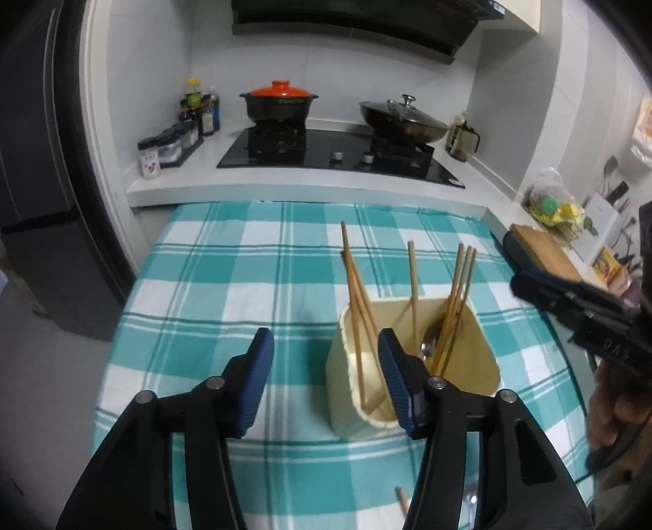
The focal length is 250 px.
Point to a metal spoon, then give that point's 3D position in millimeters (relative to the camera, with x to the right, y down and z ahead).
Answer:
(429, 344), at (131, 93, 285)

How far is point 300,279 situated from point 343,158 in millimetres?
441

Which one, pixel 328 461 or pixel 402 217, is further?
pixel 402 217

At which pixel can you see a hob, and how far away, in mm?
[338,153], 639 mm

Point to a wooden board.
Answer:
(545, 252)

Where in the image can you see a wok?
(401, 117)

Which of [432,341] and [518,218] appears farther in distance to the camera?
[518,218]

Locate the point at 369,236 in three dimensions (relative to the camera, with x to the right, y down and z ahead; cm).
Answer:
(9.8, -7.1, 52.7)

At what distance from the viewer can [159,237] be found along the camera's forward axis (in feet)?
1.499

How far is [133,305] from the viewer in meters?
0.334

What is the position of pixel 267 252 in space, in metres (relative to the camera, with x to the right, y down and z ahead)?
(-0.105, -0.032, 0.459)

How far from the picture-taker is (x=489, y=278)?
480 mm

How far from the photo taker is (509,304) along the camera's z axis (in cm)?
43.0

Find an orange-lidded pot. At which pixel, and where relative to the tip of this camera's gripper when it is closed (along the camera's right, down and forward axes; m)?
[278, 103], offset (-0.128, -0.509, 0.468)

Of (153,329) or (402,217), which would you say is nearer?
(153,329)

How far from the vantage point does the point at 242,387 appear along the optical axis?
7.8cm

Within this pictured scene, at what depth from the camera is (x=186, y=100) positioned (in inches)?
25.78

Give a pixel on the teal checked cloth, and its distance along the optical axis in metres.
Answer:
[229,285], 0.396 metres

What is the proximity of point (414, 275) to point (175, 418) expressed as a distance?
0.799 feet

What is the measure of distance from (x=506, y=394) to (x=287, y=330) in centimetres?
31.3

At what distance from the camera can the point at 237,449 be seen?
0.738 feet

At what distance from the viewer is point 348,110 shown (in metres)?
0.923

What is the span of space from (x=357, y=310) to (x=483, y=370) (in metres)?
0.159
